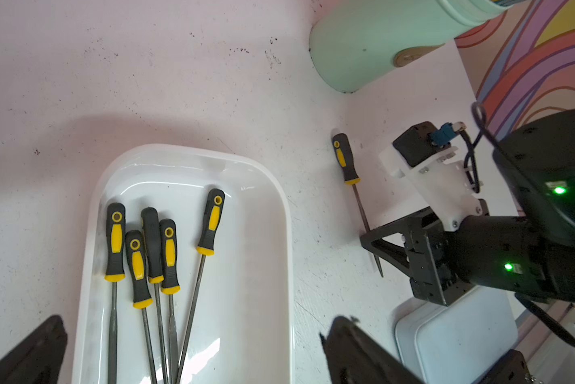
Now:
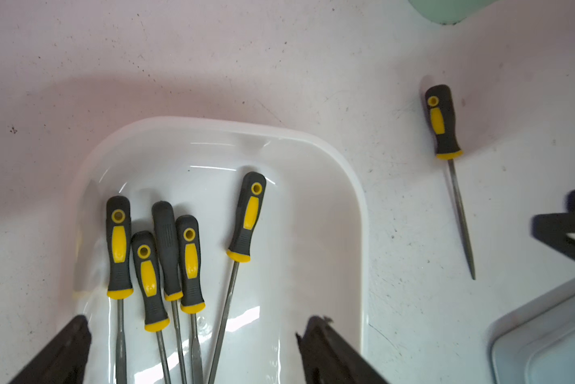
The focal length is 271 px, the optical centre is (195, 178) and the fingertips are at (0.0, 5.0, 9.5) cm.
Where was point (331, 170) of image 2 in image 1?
[268, 188]
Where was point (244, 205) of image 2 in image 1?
[209, 212]
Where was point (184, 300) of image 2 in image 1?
[164, 283]
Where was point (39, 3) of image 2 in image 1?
[62, 62]
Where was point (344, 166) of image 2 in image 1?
[276, 184]
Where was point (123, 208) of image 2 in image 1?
[121, 211]
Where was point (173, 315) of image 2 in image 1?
[155, 295]
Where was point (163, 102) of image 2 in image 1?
[151, 136]
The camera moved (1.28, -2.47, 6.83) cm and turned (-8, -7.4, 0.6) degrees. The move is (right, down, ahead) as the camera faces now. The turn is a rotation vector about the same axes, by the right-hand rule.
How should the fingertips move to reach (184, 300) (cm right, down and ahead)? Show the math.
Same point in image 1: (164, 283)
Lens distortion: small
Without the rotation = (164, 283) rotated by (8, 7.4, -0.6) degrees = (201, 241)
Disparity in y = 241 - 300 = -59 px
Pixels from centre = 241 - 178 = 63 px
Depth = (focal length * move down - pixels from centre * move ahead) / disparity = (271 * (-2.47) - 63 * 6.83) / (-59) = (-669.37 - 430.29) / (-59) = -1099.66 / (-59) = 18.6 cm
Right of the camera ≈ -0.7 cm
Down from the camera ≈ 7.8 cm
Offset = (right, down, depth) - fingertips = (-0.7, 7.8, 18.6) - (0.0, 5.0, 9.5) = (-0.7, 2.8, 9.1) cm
Between the fingers? no
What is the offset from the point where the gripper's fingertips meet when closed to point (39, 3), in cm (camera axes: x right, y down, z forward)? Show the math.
Same point in image 1: (62, 62)
Lens distortion: small
Without the rotation = (62, 62) rotated by (8, 7.4, -0.6) degrees = (94, 23)
Disparity in x = 94 - 39 = 55 px
Pixels from centre = 94 - 195 = -101 px
Depth = (focal length * move right - pixels from centre * move ahead) / disparity = (271 * 1.28 - (-101) * 6.83) / 55 = (346.88 - (-689.83)) / 55 = 1036.71 / 55 = 18.8 cm
Right of the camera ≈ -10.7 cm
Down from the camera ≈ -11.3 cm
Offset = (right, down, depth) - fingertips = (-10.7, -11.3, 18.8) - (0.0, 5.0, 9.5) = (-10.7, -16.3, 9.3) cm
Between the fingers? no
